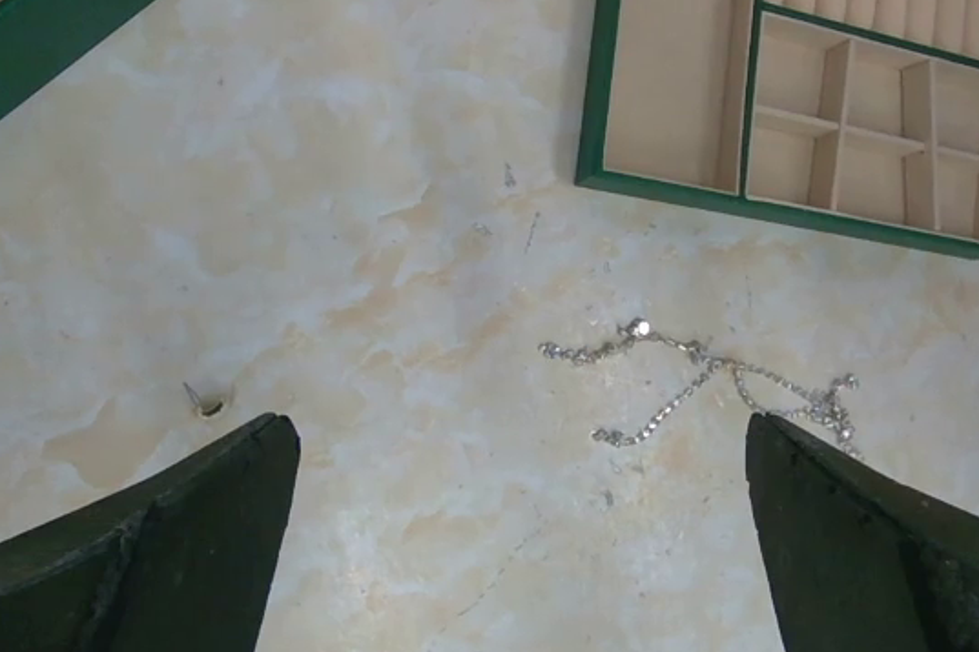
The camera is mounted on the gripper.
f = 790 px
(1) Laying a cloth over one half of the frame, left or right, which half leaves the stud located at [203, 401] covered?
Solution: left
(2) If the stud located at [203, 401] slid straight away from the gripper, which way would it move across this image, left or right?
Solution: left
